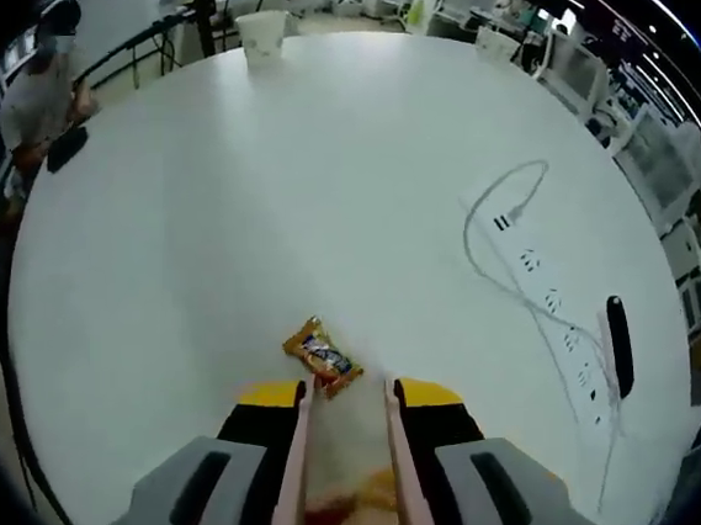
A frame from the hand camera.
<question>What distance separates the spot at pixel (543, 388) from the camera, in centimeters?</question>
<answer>14.5 cm</answer>
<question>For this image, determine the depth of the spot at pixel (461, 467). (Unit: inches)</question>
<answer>1.9 in</answer>
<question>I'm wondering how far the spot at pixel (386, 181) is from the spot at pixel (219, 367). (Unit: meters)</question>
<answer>0.184 m</answer>
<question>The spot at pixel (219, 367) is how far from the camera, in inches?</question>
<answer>5.3 in</answer>
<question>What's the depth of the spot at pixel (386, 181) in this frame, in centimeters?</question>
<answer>20.6 cm</answer>
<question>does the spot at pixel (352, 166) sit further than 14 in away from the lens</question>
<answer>No</answer>
